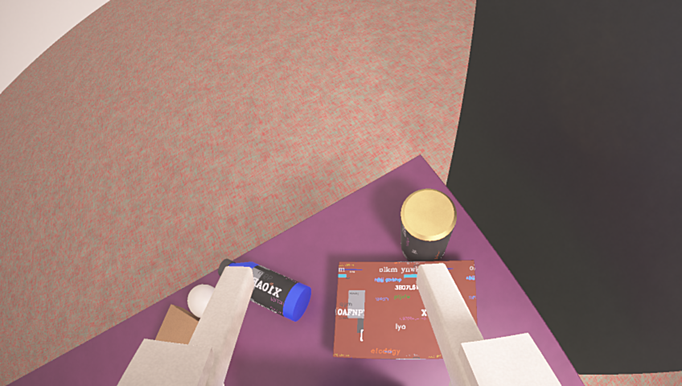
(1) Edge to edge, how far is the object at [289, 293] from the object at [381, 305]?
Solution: approx. 0.04 m
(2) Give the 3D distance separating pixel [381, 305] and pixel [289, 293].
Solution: approx. 0.12 m
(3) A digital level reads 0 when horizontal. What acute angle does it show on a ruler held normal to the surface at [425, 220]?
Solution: approx. 90°
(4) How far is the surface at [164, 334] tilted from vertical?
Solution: approx. 90°
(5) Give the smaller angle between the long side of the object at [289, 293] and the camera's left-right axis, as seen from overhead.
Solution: approx. 23°
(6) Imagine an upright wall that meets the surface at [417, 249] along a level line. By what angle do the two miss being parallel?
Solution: approx. 0°
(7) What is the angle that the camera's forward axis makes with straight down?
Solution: approx. 29°
